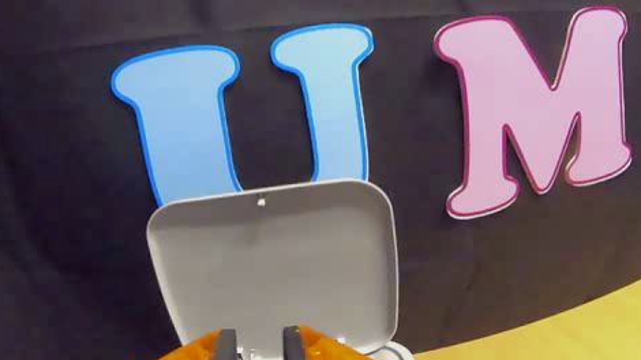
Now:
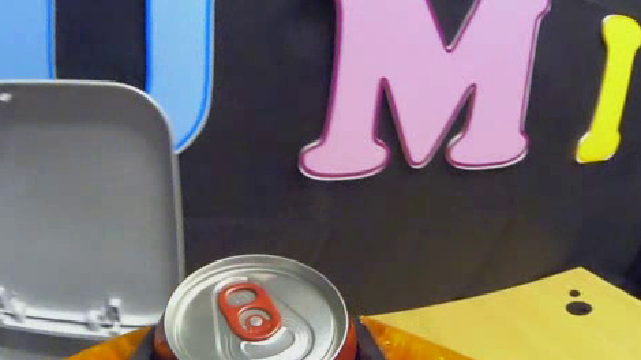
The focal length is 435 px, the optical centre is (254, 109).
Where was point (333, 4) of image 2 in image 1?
[455, 71]
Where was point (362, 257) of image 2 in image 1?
[506, 277]
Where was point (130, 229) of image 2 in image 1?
[361, 284]
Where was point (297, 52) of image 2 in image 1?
[435, 115]
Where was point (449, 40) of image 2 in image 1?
[552, 80]
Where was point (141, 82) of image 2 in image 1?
[311, 161]
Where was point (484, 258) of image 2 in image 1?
[610, 260]
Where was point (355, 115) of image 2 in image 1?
[486, 160]
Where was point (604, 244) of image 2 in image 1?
out of view
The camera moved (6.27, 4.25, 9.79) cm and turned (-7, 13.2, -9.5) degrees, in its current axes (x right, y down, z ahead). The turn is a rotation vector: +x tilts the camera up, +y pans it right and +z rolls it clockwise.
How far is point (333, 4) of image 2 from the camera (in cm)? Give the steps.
In image 1: (455, 71)
Lens distortion: too large to triangulate
Estimated depth ~ 49.0 cm
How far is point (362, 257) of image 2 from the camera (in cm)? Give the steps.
In image 1: (506, 277)
Lens distortion: too large to triangulate
Estimated depth ~ 60.0 cm
